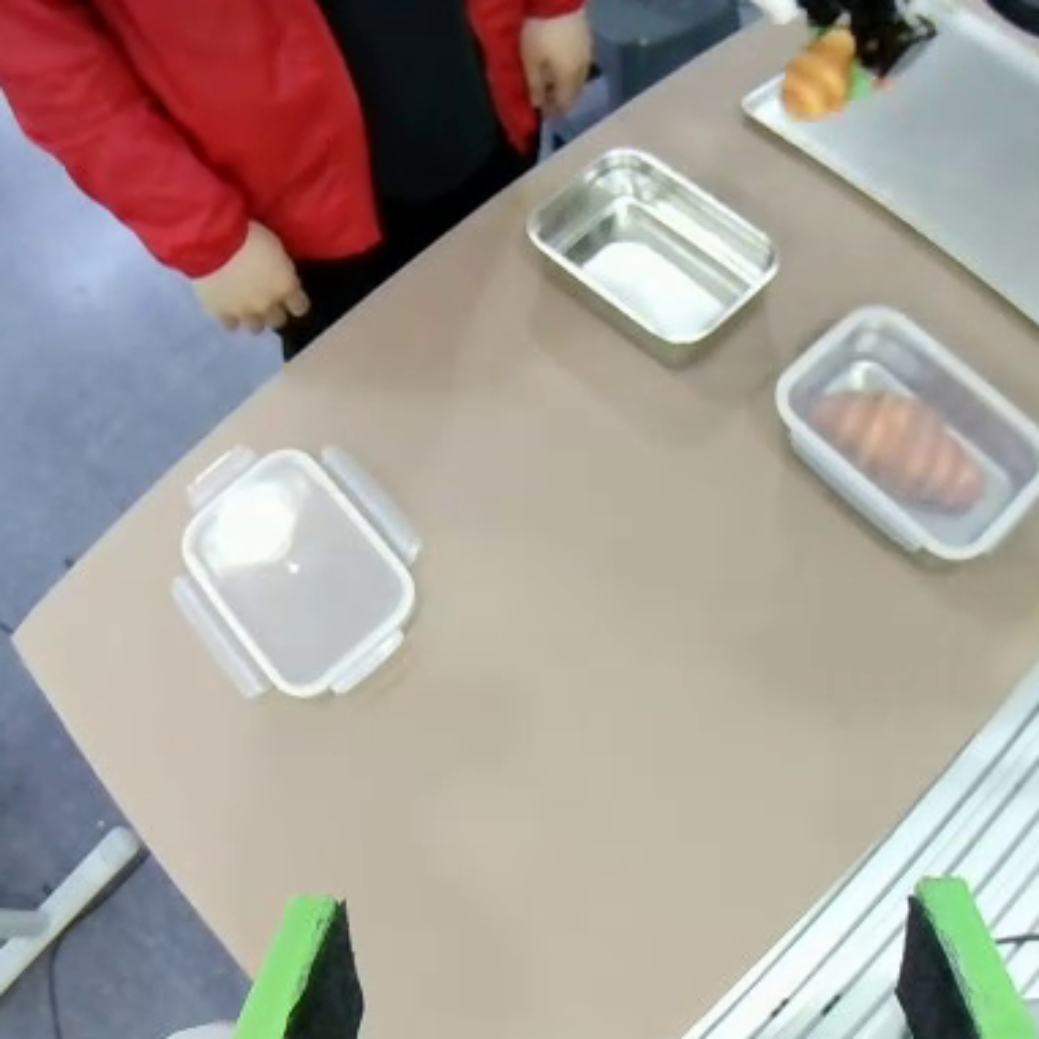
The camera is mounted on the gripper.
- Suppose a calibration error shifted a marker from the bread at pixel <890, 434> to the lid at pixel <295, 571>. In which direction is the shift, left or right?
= left
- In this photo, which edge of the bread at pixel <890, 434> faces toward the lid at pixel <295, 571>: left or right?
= left
